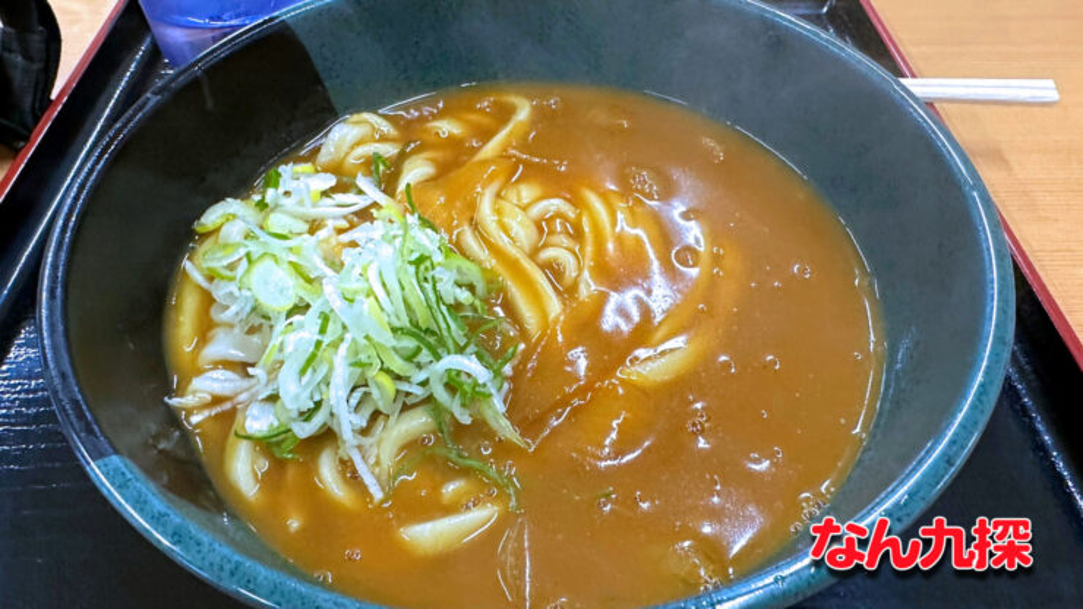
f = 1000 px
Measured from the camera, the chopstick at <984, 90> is ten inches away.
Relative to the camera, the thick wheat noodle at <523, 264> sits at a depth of ten inches.
